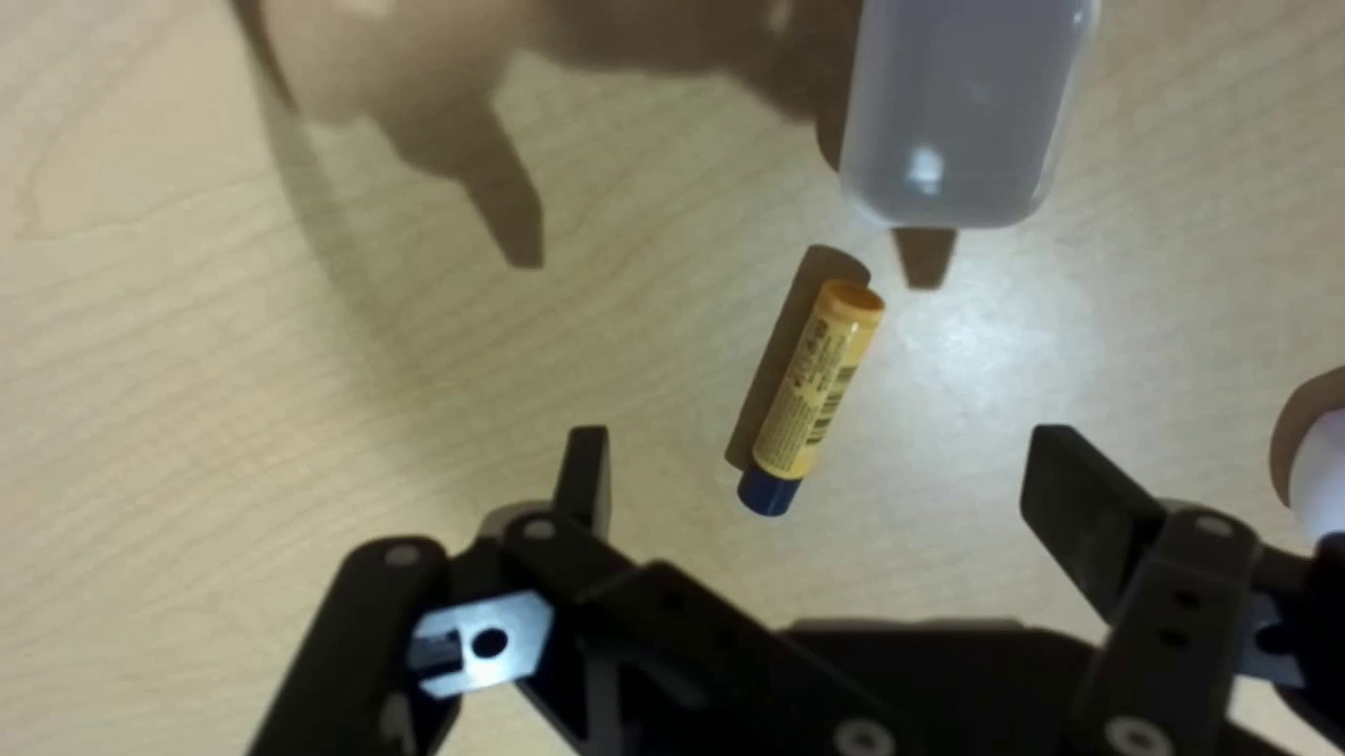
Is a leftward sweep from the image centre the one that risks meeting the white container at (964, 61)?
a: yes
b: no
=> b
Would the white container at (964, 61) have to move rightward in the picture to reach its centre?
a: yes
b: no
=> b
